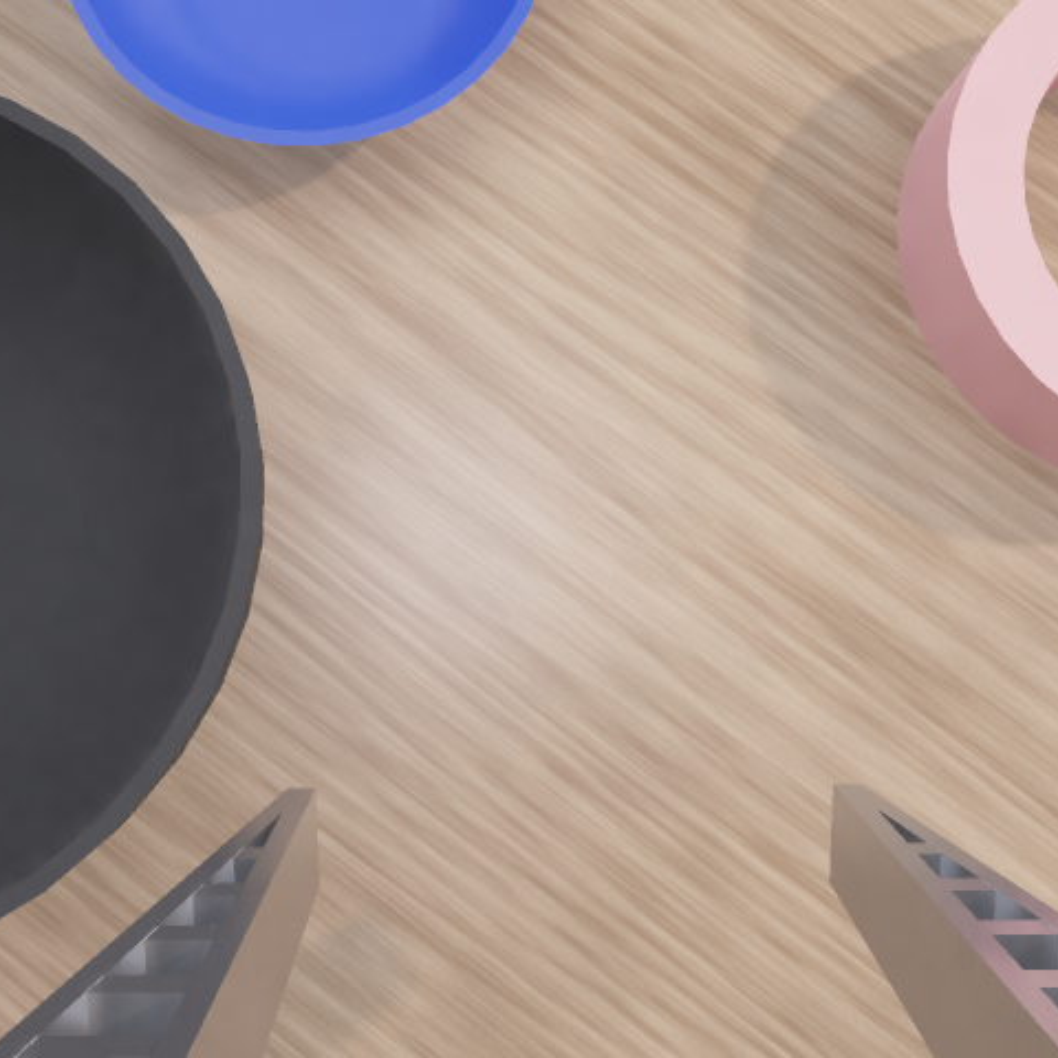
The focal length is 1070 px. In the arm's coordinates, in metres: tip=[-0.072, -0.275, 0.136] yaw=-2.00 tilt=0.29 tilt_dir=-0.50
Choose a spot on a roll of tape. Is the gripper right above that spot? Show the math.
Roll of tape: at (997, 265)
Where the gripper would land: (552, 799)
Error right in the picture ≈ 0.080 m
Error up in the picture ≈ 0.097 m
Picture right, in the arm's axes = (cos(yaw), sin(yaw)) = (cos(-2.00), sin(-2.00)) = (-0.416, -0.909)
Picture up, in the arm's axes = (-sin(yaw), cos(yaw)) = (0.909, -0.416)
Move = error right * picture right + error up * picture up = 0.080 * (-0.416, -0.909) + 0.097 * (0.909, -0.416) = (0.055, -0.113) m
Target = tip + move = (-0.072, -0.275) + (0.055, -0.113) = (-0.017, -0.388) m
Length of the move = sqrt(0.055^2 + (-0.113)^2) = 0.126 m
Lined up (within 0.02 m)? 0.126 >= 0.02, so no
